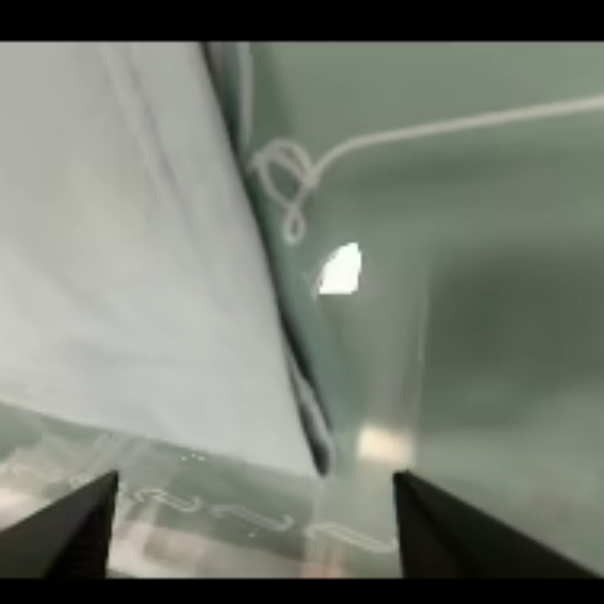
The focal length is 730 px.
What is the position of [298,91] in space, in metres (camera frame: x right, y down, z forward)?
(-0.001, -0.041, 0.146)

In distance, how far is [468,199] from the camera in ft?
0.482

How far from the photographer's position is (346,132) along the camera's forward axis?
14.8 cm

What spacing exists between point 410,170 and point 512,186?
0.020 m

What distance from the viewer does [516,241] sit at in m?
0.149

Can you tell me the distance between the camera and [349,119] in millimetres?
146

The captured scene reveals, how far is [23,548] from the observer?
136 millimetres

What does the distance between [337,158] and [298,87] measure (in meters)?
0.016

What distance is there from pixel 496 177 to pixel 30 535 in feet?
0.378

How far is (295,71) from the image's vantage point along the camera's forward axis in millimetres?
143

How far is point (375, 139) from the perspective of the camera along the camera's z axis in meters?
0.146

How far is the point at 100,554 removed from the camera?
17.1 cm

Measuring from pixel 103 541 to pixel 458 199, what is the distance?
4.53 inches

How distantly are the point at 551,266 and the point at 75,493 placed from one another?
0.387 ft

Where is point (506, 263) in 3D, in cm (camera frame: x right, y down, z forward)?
(4.1, -0.8, 15.3)

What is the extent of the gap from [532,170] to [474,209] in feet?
0.045

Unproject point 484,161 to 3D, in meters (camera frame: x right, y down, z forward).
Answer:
(0.033, -0.026, 0.140)

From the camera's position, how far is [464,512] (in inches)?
6.48
